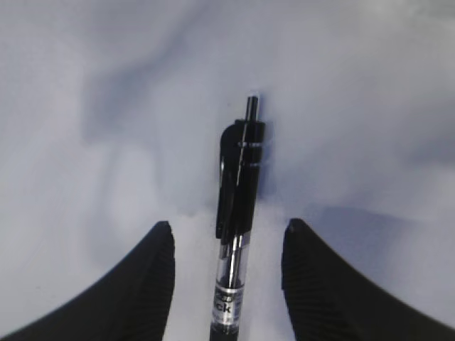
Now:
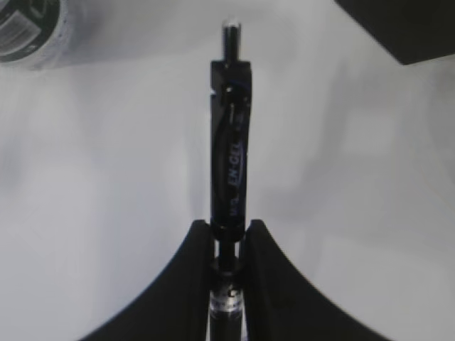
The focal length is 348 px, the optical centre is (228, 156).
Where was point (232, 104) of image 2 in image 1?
moved
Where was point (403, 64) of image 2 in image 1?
out of view
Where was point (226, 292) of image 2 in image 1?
moved
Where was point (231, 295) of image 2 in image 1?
moved
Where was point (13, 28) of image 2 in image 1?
out of view
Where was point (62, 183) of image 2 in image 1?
[427, 203]
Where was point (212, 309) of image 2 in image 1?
on the gripper
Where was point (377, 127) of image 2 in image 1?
out of view
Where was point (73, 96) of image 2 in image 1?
out of view
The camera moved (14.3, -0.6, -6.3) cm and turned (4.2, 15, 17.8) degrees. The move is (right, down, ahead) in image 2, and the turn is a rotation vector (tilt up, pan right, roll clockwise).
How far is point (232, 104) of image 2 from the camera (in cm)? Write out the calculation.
Same point in image 1: it moved, so can't triangulate
Depth by eye ≈ 9.5 cm
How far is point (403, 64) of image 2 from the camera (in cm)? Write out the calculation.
Same point in image 1: out of view, so can't triangulate
Depth by eye ≈ 24.5 cm
